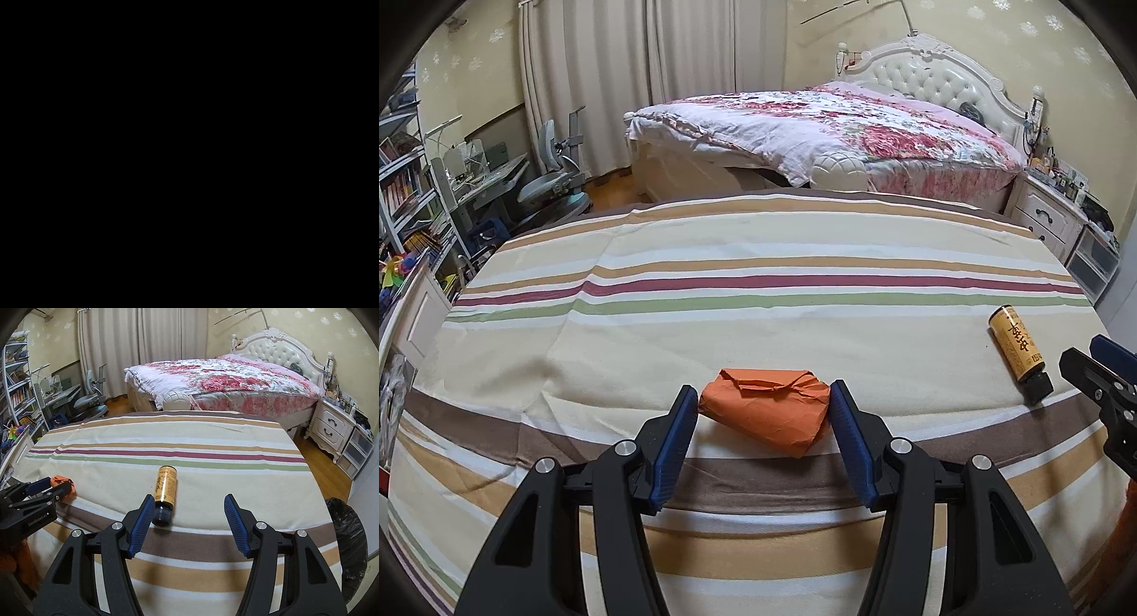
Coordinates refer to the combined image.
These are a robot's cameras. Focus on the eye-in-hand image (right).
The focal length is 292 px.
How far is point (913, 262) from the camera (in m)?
0.211
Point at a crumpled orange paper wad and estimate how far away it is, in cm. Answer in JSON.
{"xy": [768, 419], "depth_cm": 10.7}
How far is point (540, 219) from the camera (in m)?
1.508
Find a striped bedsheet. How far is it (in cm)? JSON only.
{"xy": [759, 247], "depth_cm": 22.3}
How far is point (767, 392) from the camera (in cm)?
11.3
